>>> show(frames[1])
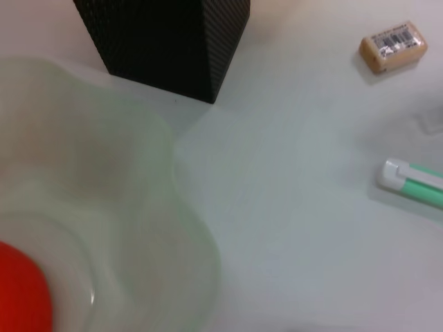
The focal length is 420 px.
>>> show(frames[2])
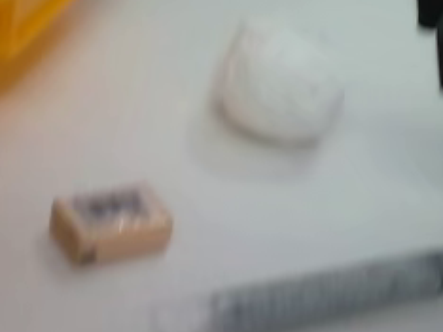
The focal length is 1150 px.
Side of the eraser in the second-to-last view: right.
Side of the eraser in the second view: left.
